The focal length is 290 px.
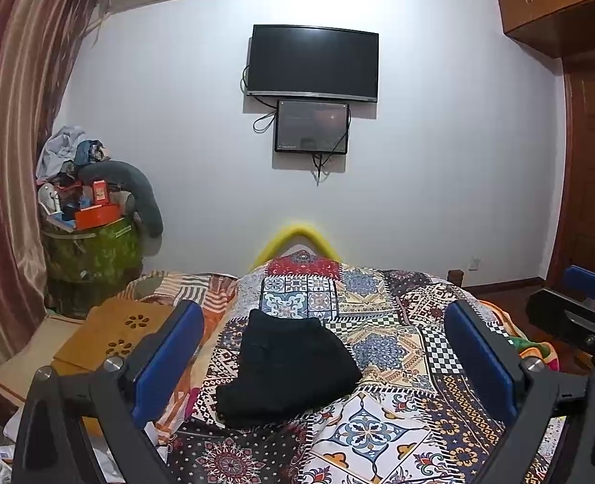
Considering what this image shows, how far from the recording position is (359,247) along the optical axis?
176.4cm

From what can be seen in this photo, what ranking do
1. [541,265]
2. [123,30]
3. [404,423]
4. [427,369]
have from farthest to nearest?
[541,265], [123,30], [427,369], [404,423]

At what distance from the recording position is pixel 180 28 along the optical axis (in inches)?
52.52

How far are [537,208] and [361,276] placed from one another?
192.0 centimetres

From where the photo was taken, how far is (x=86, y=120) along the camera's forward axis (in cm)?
144.6

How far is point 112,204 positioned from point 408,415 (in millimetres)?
1571

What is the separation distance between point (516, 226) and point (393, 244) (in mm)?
1090

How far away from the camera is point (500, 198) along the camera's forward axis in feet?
5.62

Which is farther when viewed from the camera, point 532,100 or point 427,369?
point 532,100

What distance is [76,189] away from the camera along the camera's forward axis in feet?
4.28

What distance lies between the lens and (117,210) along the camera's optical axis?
137.8 cm

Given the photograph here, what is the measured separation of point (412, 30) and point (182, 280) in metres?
1.91

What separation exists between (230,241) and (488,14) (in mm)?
2473

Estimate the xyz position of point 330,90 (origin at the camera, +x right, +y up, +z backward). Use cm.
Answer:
(17.1, 82.8, -142.7)

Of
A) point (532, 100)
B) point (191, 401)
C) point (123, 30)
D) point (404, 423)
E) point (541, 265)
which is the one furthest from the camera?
point (541, 265)

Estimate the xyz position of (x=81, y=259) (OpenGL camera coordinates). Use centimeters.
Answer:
(-115.0, -11.7, -122.5)

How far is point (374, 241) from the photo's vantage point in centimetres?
175.9

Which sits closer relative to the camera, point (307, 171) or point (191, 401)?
point (191, 401)

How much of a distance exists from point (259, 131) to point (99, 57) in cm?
133.1

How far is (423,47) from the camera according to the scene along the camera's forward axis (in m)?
1.40

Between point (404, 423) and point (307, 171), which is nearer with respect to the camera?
point (404, 423)

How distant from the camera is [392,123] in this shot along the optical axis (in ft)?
5.08

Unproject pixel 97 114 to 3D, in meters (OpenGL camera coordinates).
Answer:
(-1.344, 0.793, -1.446)
